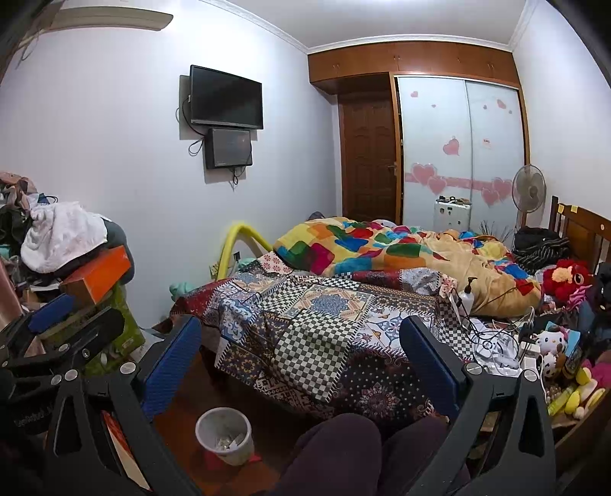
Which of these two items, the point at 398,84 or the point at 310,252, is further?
the point at 398,84

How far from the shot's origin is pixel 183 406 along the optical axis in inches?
31.25

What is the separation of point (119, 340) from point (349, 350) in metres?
0.804

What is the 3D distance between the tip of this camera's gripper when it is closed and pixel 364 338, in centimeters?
52.1

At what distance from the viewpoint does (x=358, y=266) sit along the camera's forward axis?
983 millimetres

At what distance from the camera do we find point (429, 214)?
2.214 m

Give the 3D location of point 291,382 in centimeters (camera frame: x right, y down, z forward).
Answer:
(-1.9, 35.0, 57.2)

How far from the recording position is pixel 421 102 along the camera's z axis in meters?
1.837

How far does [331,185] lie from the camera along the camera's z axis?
10.473 feet

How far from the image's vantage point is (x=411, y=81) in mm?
1787

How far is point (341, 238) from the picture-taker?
125.0 centimetres

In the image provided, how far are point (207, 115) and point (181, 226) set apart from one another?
745 mm

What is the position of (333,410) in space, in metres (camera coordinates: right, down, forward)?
(0.091, 0.408, 0.508)

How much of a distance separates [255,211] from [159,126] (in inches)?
41.70

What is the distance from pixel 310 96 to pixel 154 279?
2.568 m

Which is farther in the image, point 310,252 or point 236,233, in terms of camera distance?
point 236,233

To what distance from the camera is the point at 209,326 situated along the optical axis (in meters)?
0.740

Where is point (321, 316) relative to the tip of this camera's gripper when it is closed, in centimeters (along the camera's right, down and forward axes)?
(6.9, 15.5, 56.7)

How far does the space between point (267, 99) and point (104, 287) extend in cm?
198.4

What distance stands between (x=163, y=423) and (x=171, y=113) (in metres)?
1.649

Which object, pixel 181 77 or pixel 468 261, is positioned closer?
pixel 468 261

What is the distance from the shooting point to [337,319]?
67.4 centimetres

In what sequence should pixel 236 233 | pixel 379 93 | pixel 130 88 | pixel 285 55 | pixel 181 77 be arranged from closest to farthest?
pixel 130 88 → pixel 181 77 → pixel 236 233 → pixel 285 55 → pixel 379 93

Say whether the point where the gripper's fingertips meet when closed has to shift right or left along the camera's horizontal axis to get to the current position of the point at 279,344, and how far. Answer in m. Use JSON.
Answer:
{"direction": "left", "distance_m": 0.054}

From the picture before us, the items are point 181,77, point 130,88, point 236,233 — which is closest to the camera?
point 130,88

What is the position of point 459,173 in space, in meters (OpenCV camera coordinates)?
(1.655, -0.820, 1.904)

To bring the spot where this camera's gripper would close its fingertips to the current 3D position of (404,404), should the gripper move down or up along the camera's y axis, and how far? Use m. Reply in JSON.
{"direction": "down", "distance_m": 0.324}
